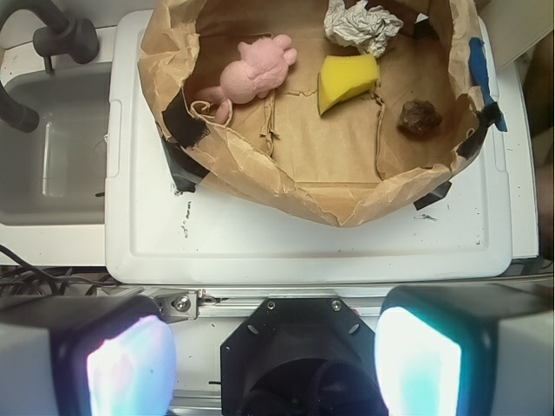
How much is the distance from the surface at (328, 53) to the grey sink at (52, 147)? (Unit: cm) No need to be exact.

39 centimeters

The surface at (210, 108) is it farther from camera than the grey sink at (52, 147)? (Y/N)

N

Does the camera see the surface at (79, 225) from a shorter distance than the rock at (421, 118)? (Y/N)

N

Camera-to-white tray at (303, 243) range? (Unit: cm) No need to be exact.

28 centimeters

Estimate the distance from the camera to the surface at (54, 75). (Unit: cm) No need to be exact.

33 centimeters

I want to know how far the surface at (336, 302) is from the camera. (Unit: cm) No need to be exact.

26 centimeters

